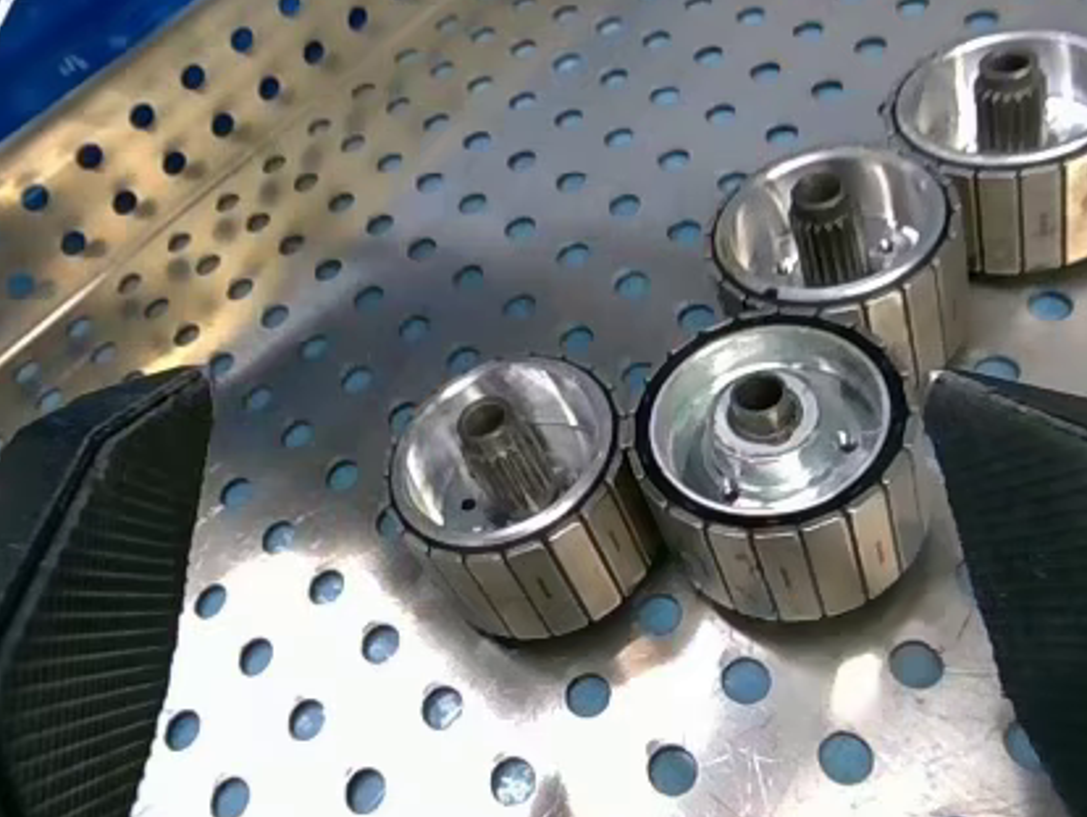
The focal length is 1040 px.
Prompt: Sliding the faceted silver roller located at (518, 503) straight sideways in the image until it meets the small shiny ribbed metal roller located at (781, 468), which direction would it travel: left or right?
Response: Right.

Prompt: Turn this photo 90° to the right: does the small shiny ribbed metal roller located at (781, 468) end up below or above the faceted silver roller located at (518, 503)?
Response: Below.

